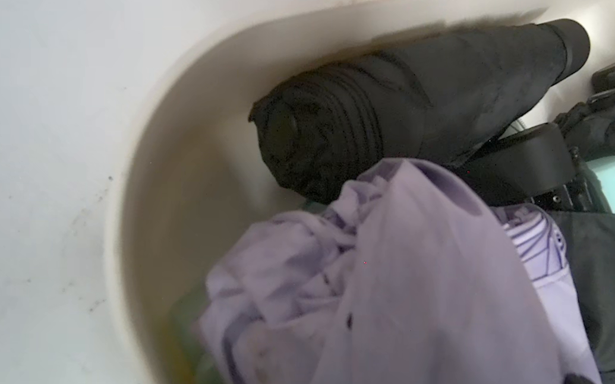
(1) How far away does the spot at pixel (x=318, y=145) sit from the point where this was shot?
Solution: Looks like 0.117 m.
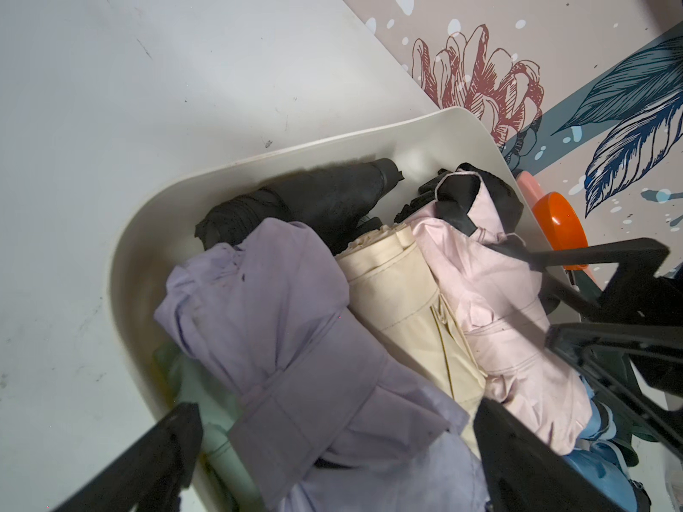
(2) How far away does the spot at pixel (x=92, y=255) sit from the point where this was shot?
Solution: Looks like 0.160 m.
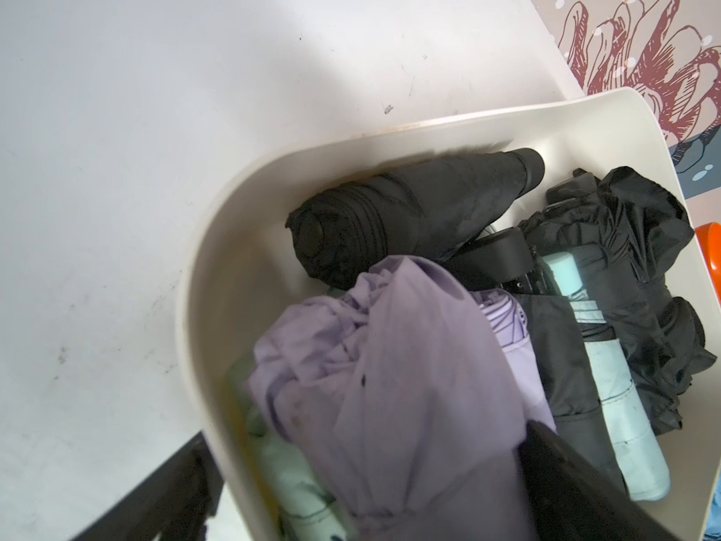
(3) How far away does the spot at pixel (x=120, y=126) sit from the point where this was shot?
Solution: Looks like 0.136 m.
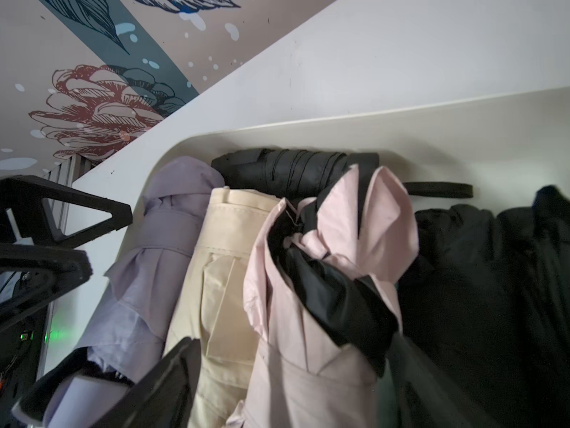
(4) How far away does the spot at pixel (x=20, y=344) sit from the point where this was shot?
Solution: Looks like 0.327 m.
